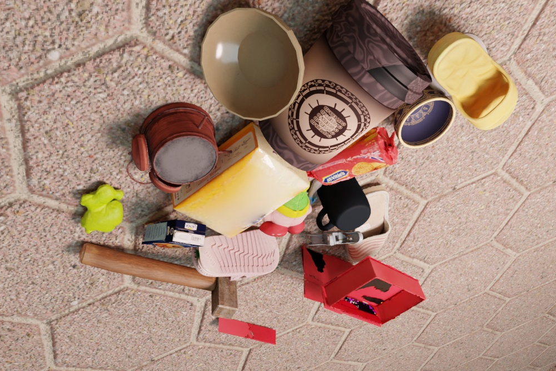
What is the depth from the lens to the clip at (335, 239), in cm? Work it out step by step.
Edge pixels: (308, 239), (363, 236)
Physical size across the line of sight ≈ 11.6 cm
Apparent size = √((363 - 308)² + (239 - 236)²) = 55 px
Focal length ≈ 510 px
Depth = focal length × physical size / apparent size = 510 × 11.6 / 55 = 107.6 cm
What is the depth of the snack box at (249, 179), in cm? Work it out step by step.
Edge pixels: (258, 126), (176, 211)
Physical size across the line of sight ≈ 20.5 cm
Apparent size = √((258 - 176)² + (211 - 126)²) = 118 px
Depth = focal length × physical size / apparent size = 510 × 20.5 / 118 = 88.6 cm
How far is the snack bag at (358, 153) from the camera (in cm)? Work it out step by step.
Edge pixels: (307, 173), (395, 143)
Physical size across the line of sight ≈ 16.6 cm
Apparent size = √((395 - 307)² + (173 - 143)²) = 93 px
Depth = focal length × physical size / apparent size = 510 × 16.6 / 93 = 91.0 cm
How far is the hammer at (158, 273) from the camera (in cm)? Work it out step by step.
Edge pixels: (79, 259), (237, 300)
Physical size across the line of sight ≈ 31.4 cm
Apparent size = √((237 - 79)² + (300 - 259)²) = 163 px
Depth = focal length × physical size / apparent size = 510 × 31.4 / 163 = 98.2 cm
